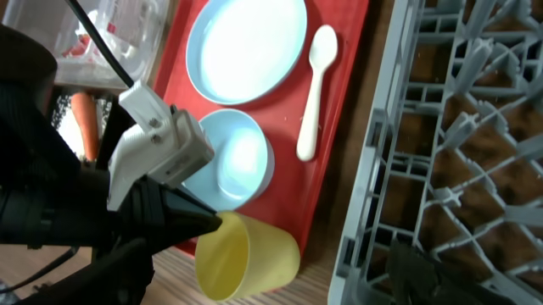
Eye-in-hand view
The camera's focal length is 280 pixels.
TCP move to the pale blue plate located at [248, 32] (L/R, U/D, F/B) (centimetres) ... left: 3.1 / up: 6.4 / forward: 34.5
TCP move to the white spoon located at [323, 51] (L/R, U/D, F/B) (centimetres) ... right: 6.2 / up: 4.5 / forward: 26.9
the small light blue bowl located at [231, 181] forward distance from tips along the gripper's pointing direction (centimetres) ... 23.1
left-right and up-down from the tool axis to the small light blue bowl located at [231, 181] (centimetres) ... left: 4.9 / down: 10.9
